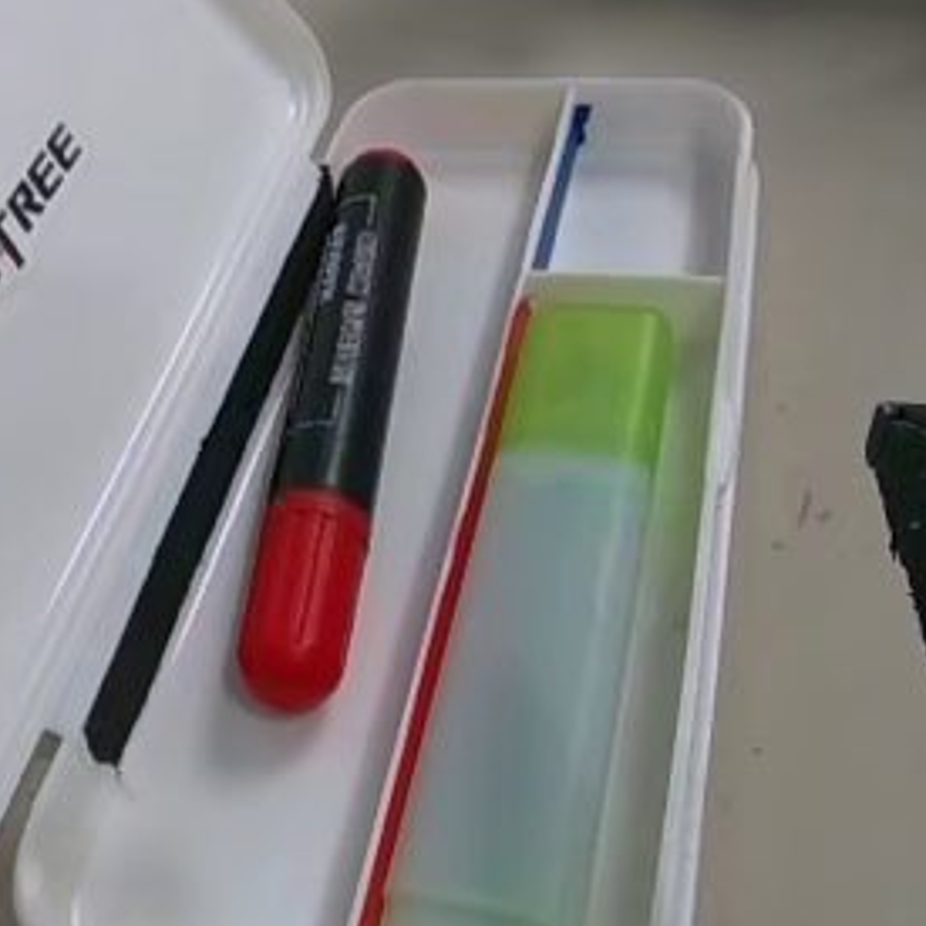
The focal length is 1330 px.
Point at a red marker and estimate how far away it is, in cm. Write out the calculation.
Location: (314, 547)
Edges: (289, 422), (381, 440)
Span in pixels = √((381 - 289)² + (440 - 422)²) = 94 px
Real span ≈ 1.5 cm
Distance = focal length · real span / span in pixels = 1330 · 1.5 / 94 = 21.2 cm
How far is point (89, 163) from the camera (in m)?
0.231
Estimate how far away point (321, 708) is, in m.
0.198
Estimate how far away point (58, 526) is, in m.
0.203
